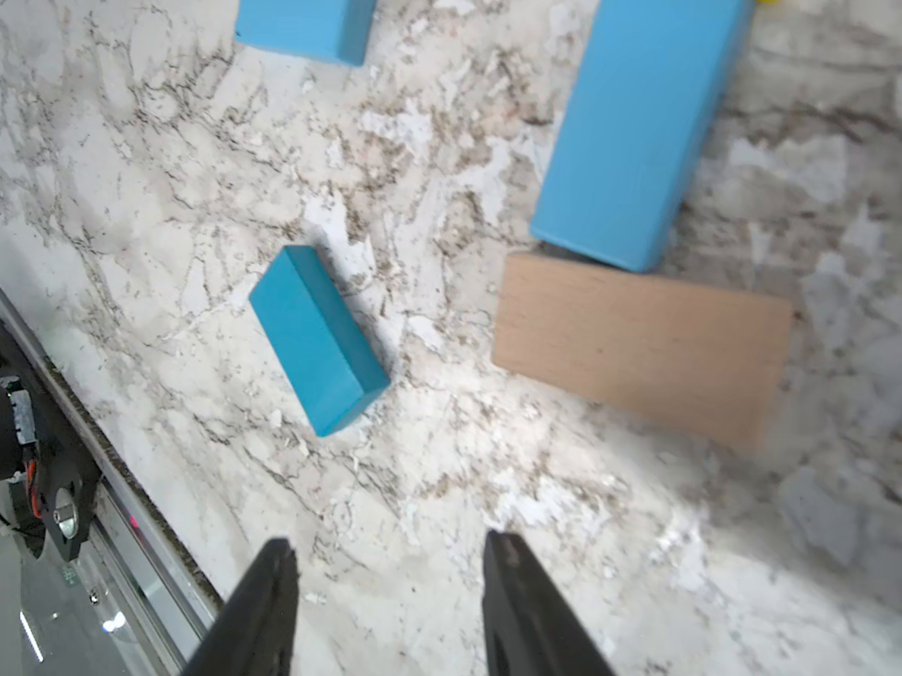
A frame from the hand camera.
Would the teal rectangular block located at <322, 349> be close enough for the gripper fingertips to reach if they can move at most 7.7 in in a straight line?
Yes
Moving the tan bare-wood rectangular block located at <671, 349> toward the teal rectangular block located at <322, 349>: is that a move to the left or to the right in this view?
left
From where the camera sits, is the tan bare-wood rectangular block located at <671, 349> farther or closer than the teal rectangular block located at <322, 349>?
closer
Hey, if I want the gripper to line up with the tan bare-wood rectangular block located at <671, 349>, should it head down or up in the picture?
up
